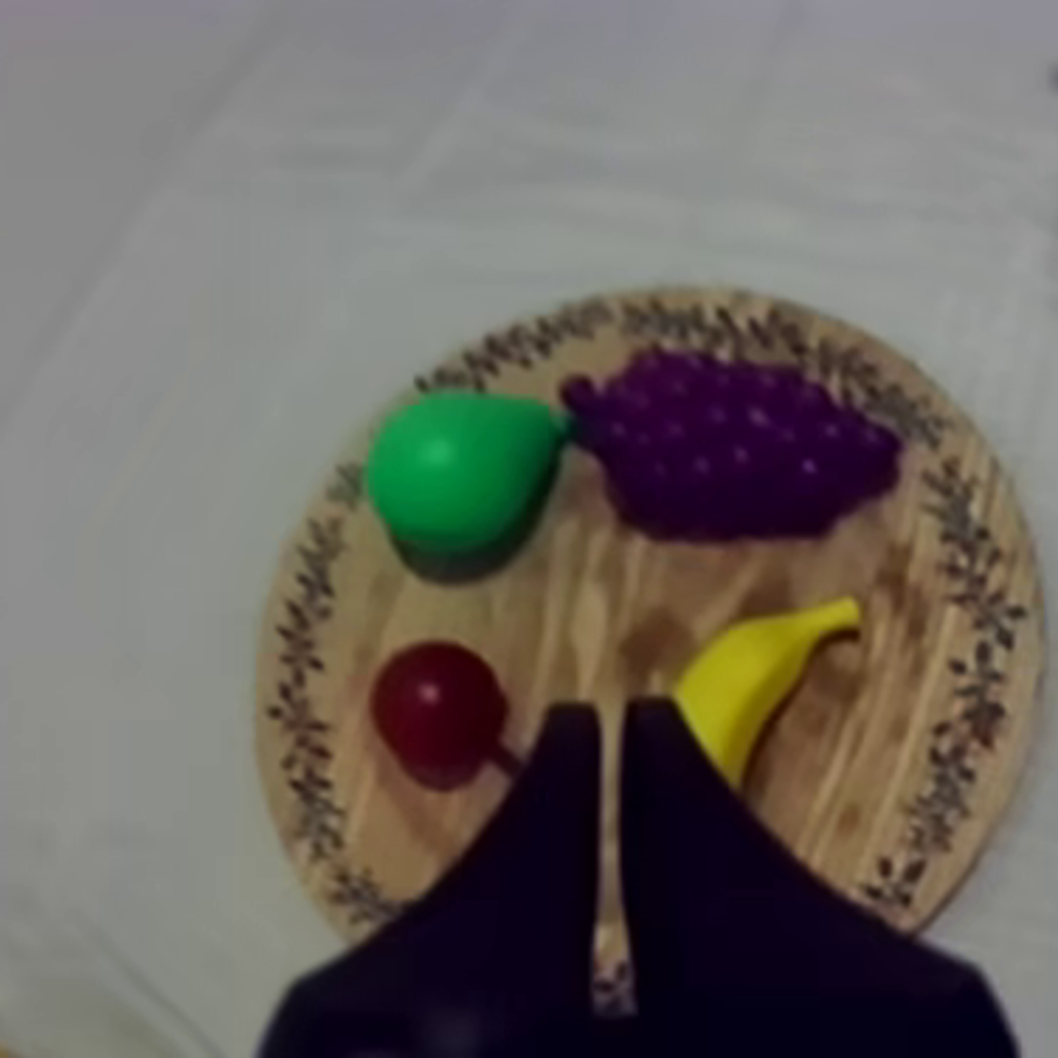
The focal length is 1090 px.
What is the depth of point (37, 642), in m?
0.536
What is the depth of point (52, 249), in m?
0.613
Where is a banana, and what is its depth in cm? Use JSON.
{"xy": [761, 676], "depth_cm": 38.7}
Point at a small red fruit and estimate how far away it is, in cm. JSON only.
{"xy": [440, 704], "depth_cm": 40.3}
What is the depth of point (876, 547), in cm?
42.3
